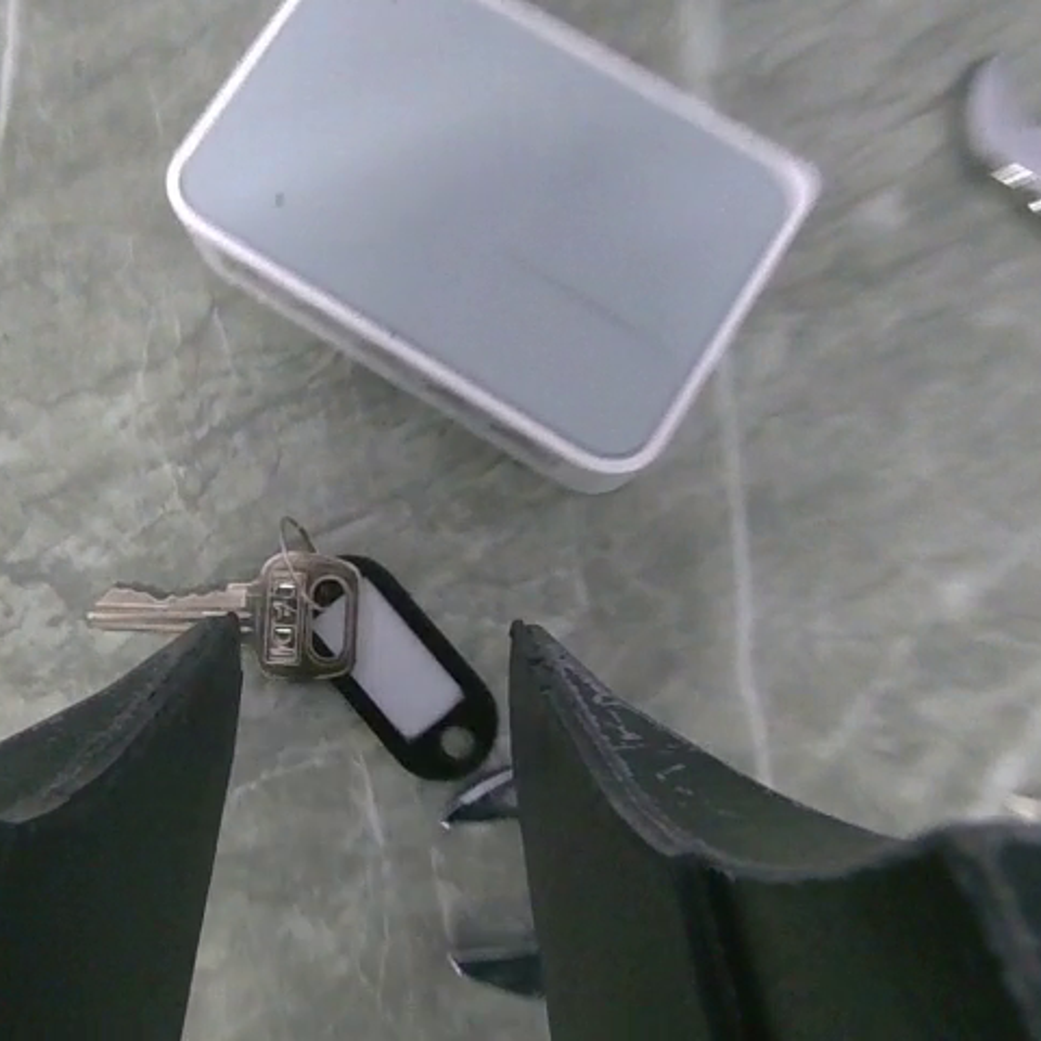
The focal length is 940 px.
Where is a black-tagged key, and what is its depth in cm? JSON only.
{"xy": [423, 703], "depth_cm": 17.9}
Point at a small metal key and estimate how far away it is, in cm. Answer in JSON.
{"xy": [302, 584], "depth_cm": 18.3}
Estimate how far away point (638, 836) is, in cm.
6.7
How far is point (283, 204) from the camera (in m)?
0.170
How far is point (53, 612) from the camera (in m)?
0.183
